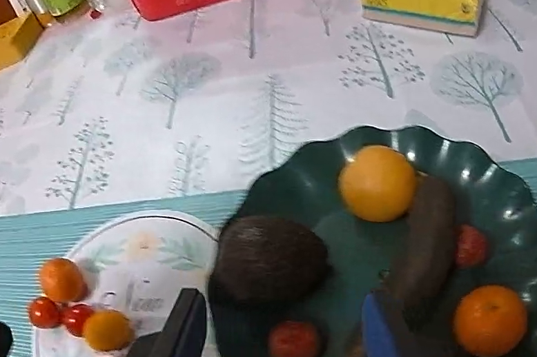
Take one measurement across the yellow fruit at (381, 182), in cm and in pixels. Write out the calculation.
True size ≈ 5.3 cm
Edges: (351, 212), (406, 158)
Size in pixels = √((406 - 351)² + (212 - 158)²) = 77 px
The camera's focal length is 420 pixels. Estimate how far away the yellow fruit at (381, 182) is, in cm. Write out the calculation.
Depth = focal length · true size / size in pixels = 420 · 5.3 / 77 = 28.9 cm
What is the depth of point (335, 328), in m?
0.266
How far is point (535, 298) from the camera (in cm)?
23.2
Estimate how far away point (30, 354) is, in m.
0.298
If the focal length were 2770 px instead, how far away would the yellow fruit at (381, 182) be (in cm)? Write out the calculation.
Depth = focal length · true size / size in pixels = 2770 · 5.3 / 77 = 190.7 cm
